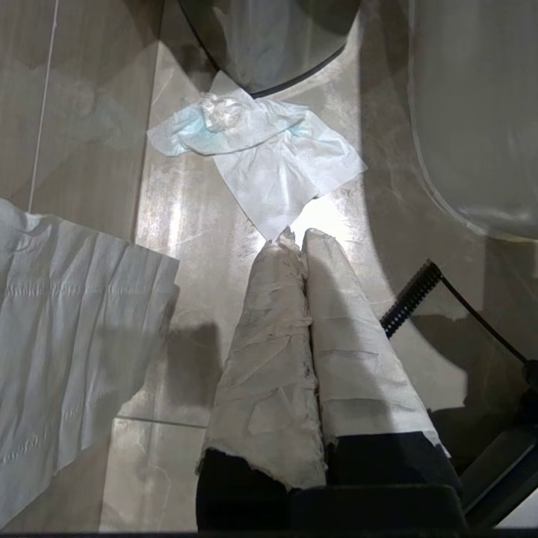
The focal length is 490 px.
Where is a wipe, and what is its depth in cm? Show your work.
Pixel: (283, 158)
Endpoints: (228, 186), (294, 104)
Size in the image = √((294 - 228)² + (186 - 104)²) = 105 px
True size ≈ 13.5 cm
Distance = focal length · true size / size in the image = 490 · 13.5 / 105 = 63.0 cm
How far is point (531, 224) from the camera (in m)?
0.53
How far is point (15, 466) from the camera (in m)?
0.16
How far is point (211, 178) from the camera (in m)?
0.64
